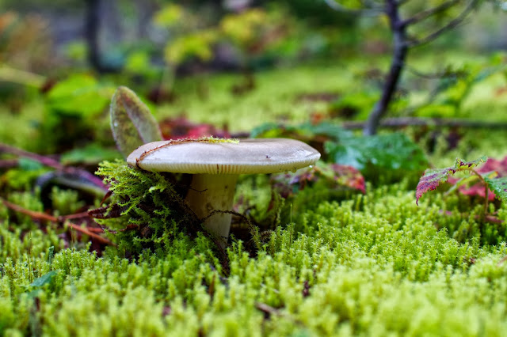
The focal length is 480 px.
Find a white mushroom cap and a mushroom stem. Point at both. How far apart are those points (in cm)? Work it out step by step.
White mushroom cap: pixel (225, 156), depth ≈ 17.2 cm
Mushroom stem: pixel (212, 201), depth ≈ 21.0 cm
Offset in the image plane ≈ 2.0 cm
Depth offset = 21.0 - 17.2 = 3.8 cm
Distance = √(offset in the image plane² + depth offset²) = √(2.0² + 3.8²) = 4.3 cm
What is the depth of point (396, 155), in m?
0.259
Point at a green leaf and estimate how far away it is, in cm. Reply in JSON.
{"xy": [378, 153], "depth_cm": 26.2}
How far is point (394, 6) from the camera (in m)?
0.302
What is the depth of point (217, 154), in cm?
17.3
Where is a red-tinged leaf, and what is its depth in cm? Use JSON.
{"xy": [319, 176], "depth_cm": 25.9}
